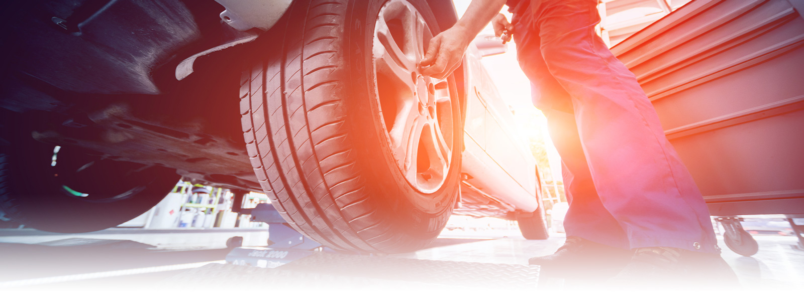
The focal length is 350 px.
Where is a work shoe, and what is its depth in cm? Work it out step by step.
Position in the image: (674, 269)
Opposite edges: (611, 279), (733, 271)
Apparent span = √((733 - 611)² + (279 - 271)²) = 122 px
True span ≈ 25.0 cm
Depth = focal length · true span / apparent span = 350 · 25.0 / 122 = 71.7 cm
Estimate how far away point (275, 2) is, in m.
0.66
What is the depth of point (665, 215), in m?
0.75
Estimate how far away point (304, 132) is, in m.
0.72
